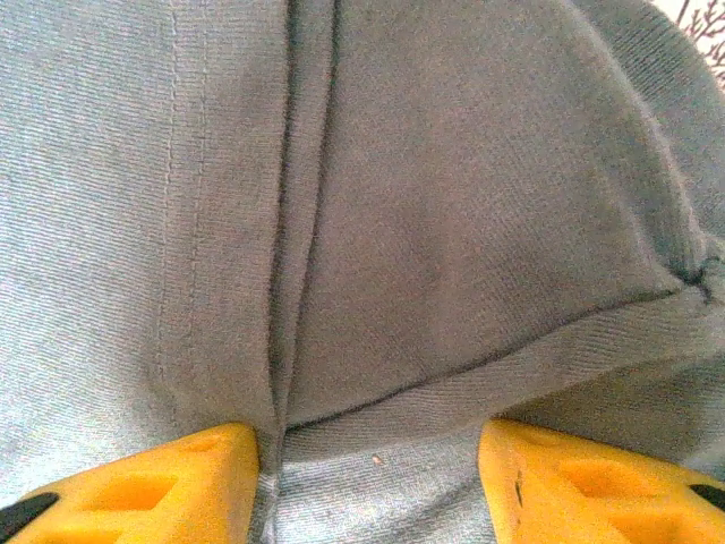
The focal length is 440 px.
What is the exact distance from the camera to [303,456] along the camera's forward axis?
93 mm

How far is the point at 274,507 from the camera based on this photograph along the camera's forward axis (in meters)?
0.10

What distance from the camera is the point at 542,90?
0.256 feet

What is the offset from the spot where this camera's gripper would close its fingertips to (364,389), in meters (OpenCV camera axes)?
(-0.002, -0.012, -0.004)

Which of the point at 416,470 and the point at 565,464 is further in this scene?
the point at 416,470

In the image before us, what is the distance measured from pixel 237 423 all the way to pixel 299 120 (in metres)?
0.06

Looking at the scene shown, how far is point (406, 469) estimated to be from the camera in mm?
94

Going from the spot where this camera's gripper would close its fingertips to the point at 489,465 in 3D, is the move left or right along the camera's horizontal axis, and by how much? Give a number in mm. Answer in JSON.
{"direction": "right", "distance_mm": 24}

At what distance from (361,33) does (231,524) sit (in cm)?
9.0

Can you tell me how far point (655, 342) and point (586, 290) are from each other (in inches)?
0.59

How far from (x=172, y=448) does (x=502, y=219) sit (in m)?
0.07

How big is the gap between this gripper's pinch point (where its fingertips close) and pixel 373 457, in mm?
5

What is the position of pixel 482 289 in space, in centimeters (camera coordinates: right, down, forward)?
(2.2, 0.3, 8.3)

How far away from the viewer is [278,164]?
0.268 ft

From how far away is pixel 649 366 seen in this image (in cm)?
8.4

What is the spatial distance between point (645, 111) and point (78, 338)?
114mm

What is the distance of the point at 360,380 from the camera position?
0.292 feet

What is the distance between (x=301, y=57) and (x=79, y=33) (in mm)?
41

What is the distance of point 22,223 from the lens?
0.276 ft

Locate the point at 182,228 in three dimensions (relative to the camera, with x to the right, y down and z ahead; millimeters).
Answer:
(-35, -8, 84)

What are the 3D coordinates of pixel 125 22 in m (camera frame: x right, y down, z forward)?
(-0.044, -0.045, 0.079)

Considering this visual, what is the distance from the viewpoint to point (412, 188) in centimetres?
8.3
